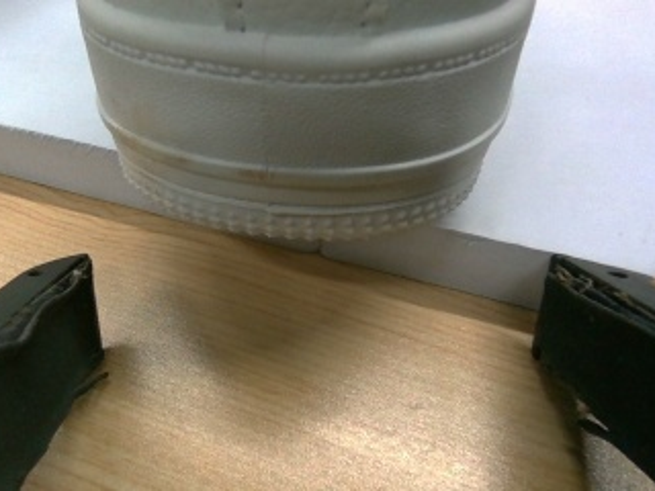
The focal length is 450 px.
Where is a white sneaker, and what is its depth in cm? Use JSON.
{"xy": [303, 113], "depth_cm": 6.1}
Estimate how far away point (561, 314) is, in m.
0.077
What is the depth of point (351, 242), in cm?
10.7
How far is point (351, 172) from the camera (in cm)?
6.8
